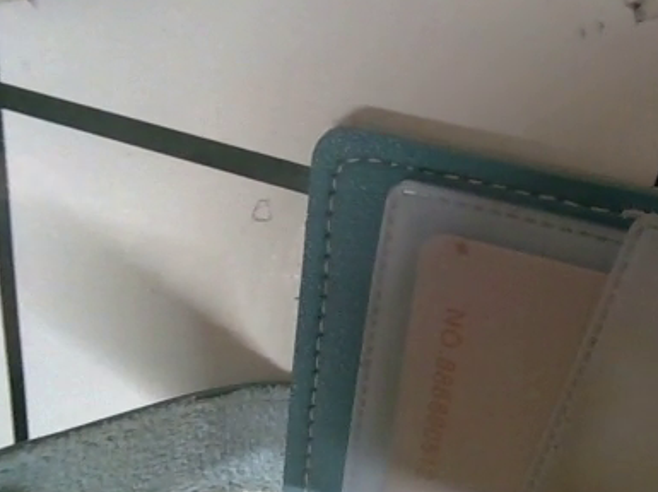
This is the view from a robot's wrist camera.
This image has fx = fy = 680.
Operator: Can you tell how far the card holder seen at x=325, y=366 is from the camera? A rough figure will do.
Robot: 99 mm
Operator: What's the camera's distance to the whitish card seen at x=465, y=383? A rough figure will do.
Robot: 89 mm
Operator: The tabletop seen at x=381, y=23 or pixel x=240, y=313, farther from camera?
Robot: pixel x=240, y=313
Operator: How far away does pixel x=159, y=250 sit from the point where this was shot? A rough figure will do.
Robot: 109 mm
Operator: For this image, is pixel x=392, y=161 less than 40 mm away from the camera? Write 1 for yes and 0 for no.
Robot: 0
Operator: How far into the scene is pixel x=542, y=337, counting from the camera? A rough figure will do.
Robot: 82 mm
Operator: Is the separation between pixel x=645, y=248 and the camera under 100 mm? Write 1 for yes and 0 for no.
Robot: 1
